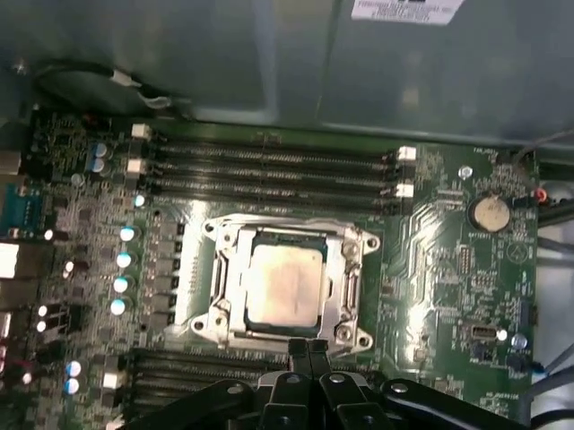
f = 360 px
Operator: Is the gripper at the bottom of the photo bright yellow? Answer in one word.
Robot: No
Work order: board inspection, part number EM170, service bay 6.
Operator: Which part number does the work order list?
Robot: The work order lists part number EM170.
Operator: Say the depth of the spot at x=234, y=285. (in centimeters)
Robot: Approx. 20 cm
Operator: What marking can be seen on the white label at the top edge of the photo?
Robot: The label carries lines of small dark printed text.
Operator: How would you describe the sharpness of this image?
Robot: Somewhat soft and grainy
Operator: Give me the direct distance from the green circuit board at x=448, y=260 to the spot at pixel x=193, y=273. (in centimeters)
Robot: Approx. 15 cm
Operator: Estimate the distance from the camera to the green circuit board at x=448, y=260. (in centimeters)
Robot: Approx. 20 cm
